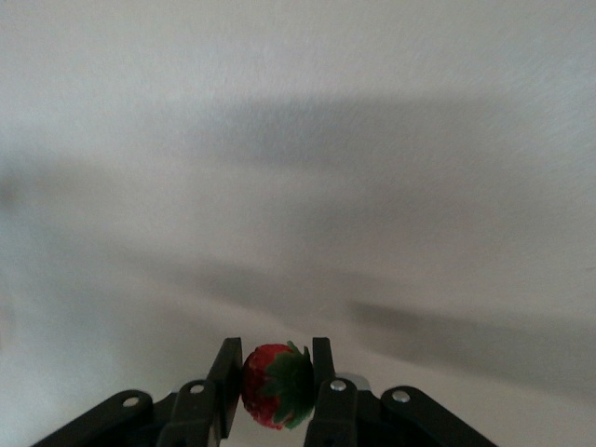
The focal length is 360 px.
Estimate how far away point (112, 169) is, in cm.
26.1
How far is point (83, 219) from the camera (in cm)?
29.0
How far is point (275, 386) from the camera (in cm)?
13.8
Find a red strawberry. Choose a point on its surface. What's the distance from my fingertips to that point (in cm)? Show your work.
Where the fingertips would meet: at (276, 356), depth ≈ 16.4 cm
Red strawberry: at (277, 398), depth ≈ 13.7 cm
Forward = object depth - fingertip depth = 13.7 - 16.4 = -2.7 cm
Right of the fingertips ≈ 0.2 cm
Down from the fingertips ≈ 0.7 cm
Straight-line distance = sqrt(forward^2 + right^2 + down^2) = sqrt((-2.7)^2 + 0.2^2 + 0.7^2) = 2.8 cm
